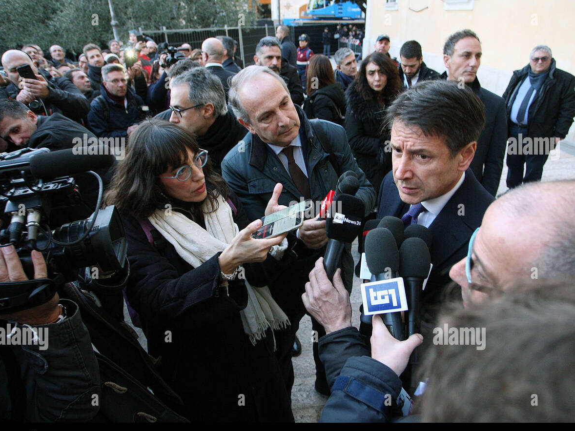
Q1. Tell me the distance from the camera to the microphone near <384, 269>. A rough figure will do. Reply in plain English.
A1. 802 mm or so.

